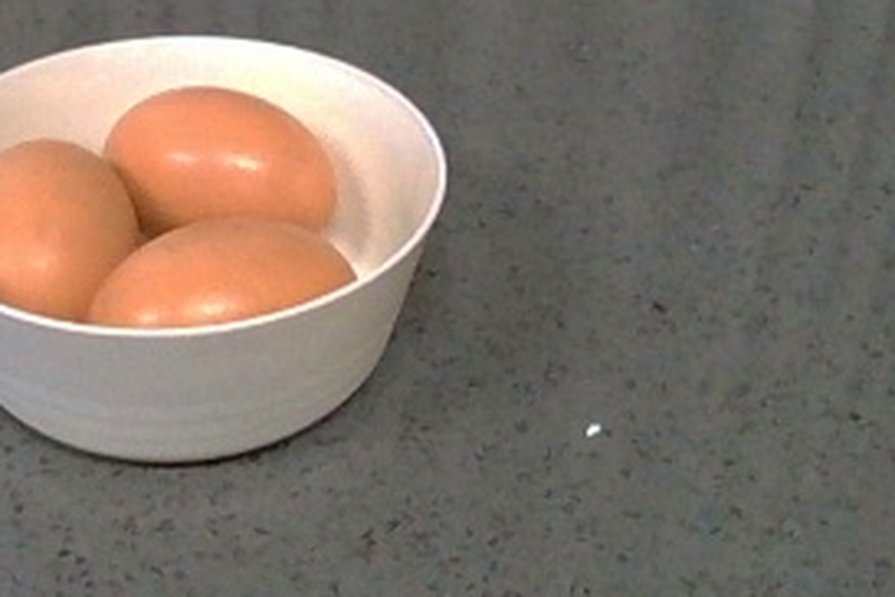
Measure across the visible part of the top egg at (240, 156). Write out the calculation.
Actual size ~ 5.0 cm
Endpoints: (109, 160), (326, 155)
Size in the image = sqrt((326 - 109)**2 + (160 - 155)**2) = 217 px
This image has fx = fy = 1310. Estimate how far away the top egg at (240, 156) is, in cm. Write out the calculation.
Depth = focal length * actual size / size in the image = 1310 * 5.0 / 217 = 30.2 cm
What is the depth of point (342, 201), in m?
0.312
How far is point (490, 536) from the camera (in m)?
0.253
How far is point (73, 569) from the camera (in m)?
0.247
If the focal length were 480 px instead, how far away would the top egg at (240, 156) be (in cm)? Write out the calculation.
Depth = focal length * actual size / size in the image = 480 * 5.0 / 217 = 11.1 cm
